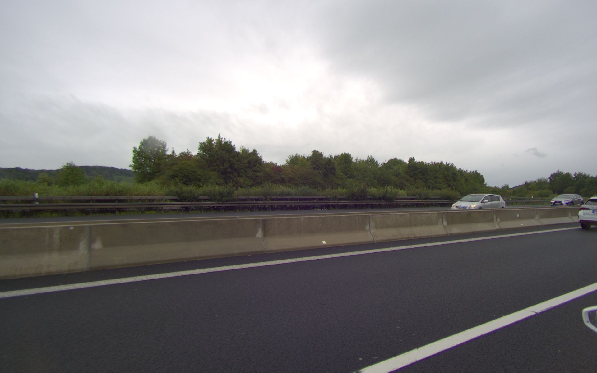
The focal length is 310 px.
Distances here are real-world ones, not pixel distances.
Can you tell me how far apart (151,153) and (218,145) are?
1136 cm

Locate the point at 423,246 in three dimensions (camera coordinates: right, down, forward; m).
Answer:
(3.31, 1.47, 8.22)

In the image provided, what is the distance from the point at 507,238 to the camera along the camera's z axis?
31.7ft

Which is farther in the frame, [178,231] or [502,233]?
[502,233]

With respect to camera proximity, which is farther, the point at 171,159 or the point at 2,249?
the point at 171,159

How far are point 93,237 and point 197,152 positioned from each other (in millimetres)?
54274

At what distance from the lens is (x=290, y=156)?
72.5m

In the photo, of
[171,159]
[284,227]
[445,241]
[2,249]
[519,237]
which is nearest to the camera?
[2,249]

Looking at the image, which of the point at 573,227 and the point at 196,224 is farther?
the point at 573,227

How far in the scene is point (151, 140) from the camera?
167ft

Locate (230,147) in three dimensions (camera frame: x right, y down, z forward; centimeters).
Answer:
(-1130, -635, 4947)

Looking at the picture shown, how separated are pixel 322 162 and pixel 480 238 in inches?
2116

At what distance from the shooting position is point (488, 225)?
12.4 meters

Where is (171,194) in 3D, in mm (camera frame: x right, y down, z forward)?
(-8863, 383, 20978)

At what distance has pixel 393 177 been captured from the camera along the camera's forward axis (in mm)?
72702

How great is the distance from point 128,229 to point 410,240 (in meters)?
7.48

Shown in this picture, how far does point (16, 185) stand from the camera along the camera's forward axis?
17.1 meters

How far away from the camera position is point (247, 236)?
23.8ft

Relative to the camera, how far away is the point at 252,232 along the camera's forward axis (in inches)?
290

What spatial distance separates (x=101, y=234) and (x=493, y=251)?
8713mm

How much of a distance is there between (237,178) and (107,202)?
29187 millimetres

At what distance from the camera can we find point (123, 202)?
19.3 metres

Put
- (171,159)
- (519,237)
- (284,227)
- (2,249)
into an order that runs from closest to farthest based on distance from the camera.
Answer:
(2,249)
(284,227)
(519,237)
(171,159)
